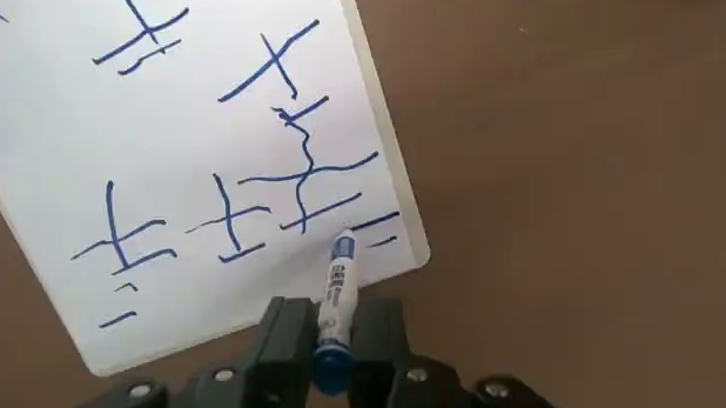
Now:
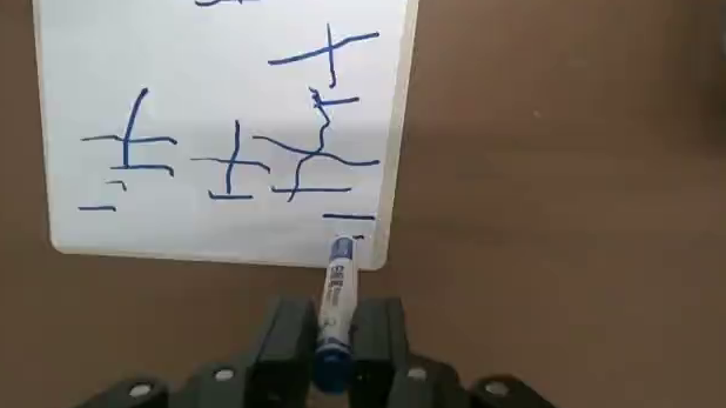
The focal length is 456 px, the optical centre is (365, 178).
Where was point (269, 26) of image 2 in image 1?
[203, 63]
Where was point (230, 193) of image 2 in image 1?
[241, 249]
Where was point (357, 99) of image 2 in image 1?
[327, 97]
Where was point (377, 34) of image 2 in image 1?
[317, 21]
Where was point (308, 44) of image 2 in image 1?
[251, 64]
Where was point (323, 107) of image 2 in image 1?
[295, 122]
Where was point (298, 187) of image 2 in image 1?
[307, 214]
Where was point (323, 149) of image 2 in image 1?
[314, 165]
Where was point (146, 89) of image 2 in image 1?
[111, 183]
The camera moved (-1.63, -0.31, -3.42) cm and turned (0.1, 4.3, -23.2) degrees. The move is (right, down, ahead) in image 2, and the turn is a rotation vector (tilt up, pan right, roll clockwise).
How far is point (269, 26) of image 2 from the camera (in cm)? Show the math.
In image 1: (203, 63)
Lens distortion: small
With the camera's turn undone = (203, 63) rotated by (-0.1, -4.3, 23.2) degrees = (225, -2)
Disparity in x = 225 − 269 = -44 px
Pixels from centre = 225 − 365 = -140 px
Depth = (focal length × move right − pixels from centre × move ahead) / disparity = (456 × (-1.63) − (-140) × (-3.42)) / (-44) = (-743.28 − 478.8) / (-44) = -1222.08 / (-44) = 27.8 cm
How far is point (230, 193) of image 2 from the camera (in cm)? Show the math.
In image 1: (241, 249)
Lens distortion: small
With the camera's turn undone = (241, 249) rotated by (-0.1, -4.3, 23.2) degrees = (185, 189)
Disparity in x = 185 − 230 = -45 px
Pixels from centre = 185 − 365 = -180 px
Depth = (focal length × move right − pixels from centre × move ahead) / disparity = (456 × (-1.63) − (-180) × (-3.42)) / (-45) = (-743.28 − 615.6) / (-45) = -1358.88 / (-45) = 30.2 cm
